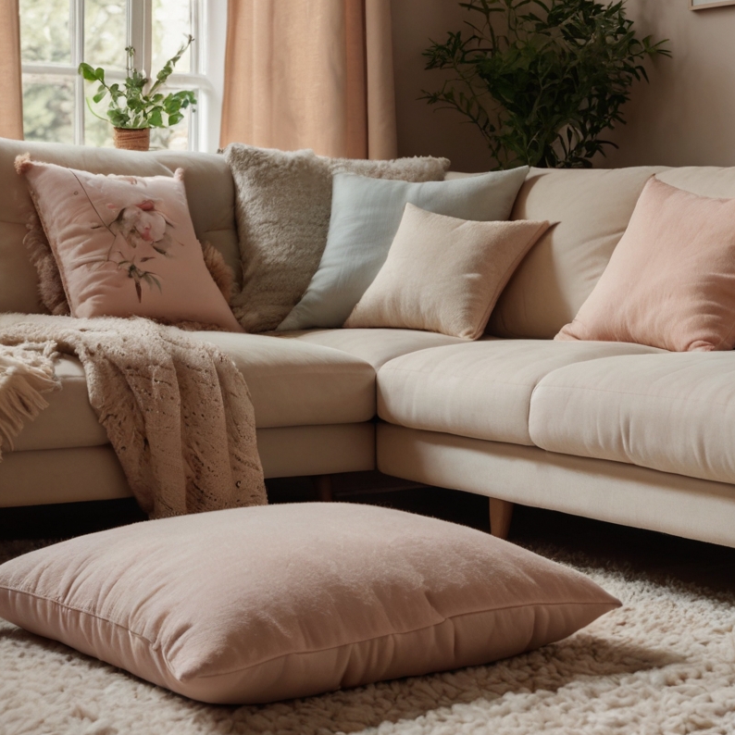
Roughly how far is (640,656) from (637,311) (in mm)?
1060

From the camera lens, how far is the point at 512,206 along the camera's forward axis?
3.35m

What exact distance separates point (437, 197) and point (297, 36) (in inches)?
45.0

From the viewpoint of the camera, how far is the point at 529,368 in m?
2.50

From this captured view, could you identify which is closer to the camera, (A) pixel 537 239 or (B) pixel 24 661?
(B) pixel 24 661

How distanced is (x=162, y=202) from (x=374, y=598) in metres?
1.72

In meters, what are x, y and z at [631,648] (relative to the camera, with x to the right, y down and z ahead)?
(0.40, 0.42, 1.91)

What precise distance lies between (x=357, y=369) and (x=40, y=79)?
182 centimetres

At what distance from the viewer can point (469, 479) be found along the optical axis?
8.71ft

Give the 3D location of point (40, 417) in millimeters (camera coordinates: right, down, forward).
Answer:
(-640, 99, 2432)

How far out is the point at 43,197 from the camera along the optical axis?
10.1ft

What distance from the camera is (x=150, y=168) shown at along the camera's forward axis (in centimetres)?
334

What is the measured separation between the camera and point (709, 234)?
2.69m

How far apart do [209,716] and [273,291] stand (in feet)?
6.04

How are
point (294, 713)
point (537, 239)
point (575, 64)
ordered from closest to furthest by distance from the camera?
point (294, 713)
point (537, 239)
point (575, 64)

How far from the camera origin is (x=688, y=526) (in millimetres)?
2208

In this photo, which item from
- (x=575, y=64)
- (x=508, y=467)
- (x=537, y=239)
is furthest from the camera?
(x=575, y=64)

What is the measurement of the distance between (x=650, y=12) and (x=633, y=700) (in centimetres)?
296

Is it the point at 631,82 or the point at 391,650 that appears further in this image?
the point at 631,82

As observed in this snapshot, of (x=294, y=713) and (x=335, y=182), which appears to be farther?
(x=335, y=182)

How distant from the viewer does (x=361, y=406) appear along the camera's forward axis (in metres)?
2.83

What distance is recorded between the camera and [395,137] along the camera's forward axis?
4289mm

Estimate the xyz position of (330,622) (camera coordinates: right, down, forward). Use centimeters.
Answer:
(-5, 33, 162)
